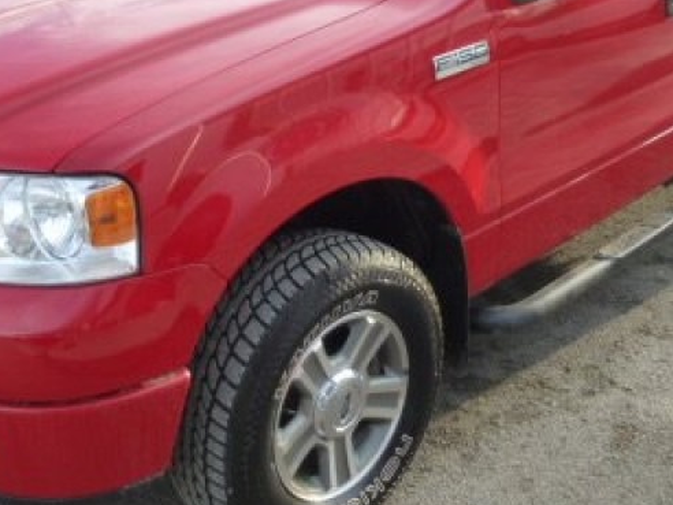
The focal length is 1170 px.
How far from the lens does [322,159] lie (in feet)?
8.34

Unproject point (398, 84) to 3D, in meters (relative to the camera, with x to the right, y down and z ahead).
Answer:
(0.15, -0.39, 2.71)

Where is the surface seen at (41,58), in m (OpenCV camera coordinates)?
(-0.66, -0.44, 2.58)

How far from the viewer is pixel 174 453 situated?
2583 millimetres

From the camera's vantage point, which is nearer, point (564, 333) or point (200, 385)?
point (200, 385)

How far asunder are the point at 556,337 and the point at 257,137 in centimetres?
187

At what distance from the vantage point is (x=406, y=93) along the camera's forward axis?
2736 mm

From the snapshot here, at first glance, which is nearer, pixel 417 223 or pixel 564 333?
pixel 417 223

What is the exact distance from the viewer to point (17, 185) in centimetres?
227

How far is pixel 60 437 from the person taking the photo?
2322 millimetres

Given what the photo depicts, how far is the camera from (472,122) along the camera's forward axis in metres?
2.95

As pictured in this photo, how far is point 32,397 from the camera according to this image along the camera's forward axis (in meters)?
2.28

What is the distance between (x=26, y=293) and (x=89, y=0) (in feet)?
3.39

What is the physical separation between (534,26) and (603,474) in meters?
1.21

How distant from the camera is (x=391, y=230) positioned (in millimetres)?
3079

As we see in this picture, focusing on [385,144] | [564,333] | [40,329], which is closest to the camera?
[40,329]

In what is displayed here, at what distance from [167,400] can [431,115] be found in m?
0.95

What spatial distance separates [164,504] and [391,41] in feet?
4.45

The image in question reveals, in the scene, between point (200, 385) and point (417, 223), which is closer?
point (200, 385)

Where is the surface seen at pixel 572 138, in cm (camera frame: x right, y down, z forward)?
(67, -32, 334)

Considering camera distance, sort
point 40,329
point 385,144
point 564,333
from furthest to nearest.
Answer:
point 564,333, point 385,144, point 40,329

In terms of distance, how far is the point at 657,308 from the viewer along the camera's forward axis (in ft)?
13.7

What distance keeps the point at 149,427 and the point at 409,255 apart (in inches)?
38.5
